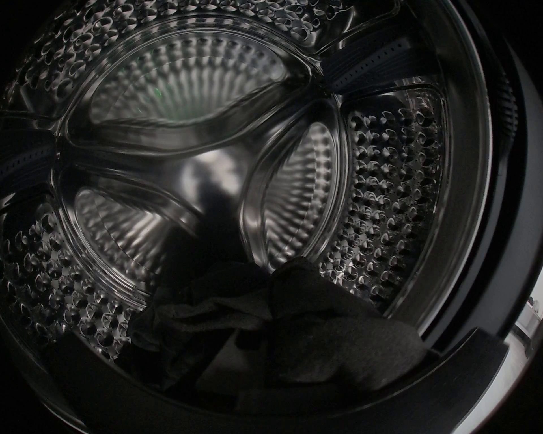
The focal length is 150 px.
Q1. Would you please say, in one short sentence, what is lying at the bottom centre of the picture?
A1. It is a small pile of dark clothes or fabric.

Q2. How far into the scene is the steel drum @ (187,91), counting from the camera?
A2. Roughly 12.7 cm

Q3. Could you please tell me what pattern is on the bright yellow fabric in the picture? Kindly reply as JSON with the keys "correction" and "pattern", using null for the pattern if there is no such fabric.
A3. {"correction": "The fabric is not bright yellow; it looks dark grey or black.", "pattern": null}

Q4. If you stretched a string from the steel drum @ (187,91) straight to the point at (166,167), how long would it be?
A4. Roughly 9.8 cm

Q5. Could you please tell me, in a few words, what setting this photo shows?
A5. Inside a washing machine

